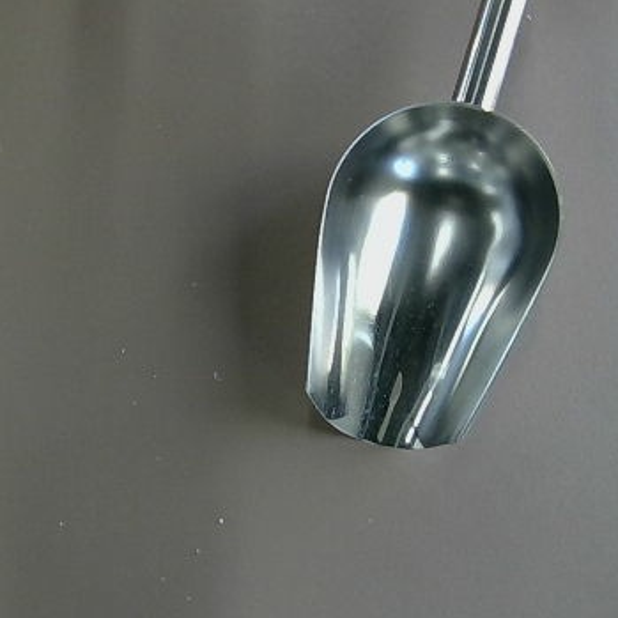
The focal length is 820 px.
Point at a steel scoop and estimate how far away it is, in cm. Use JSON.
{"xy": [441, 215], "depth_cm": 35.6}
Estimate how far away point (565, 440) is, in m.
0.36
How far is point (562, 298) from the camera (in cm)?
36.8
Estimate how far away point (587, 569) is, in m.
0.35
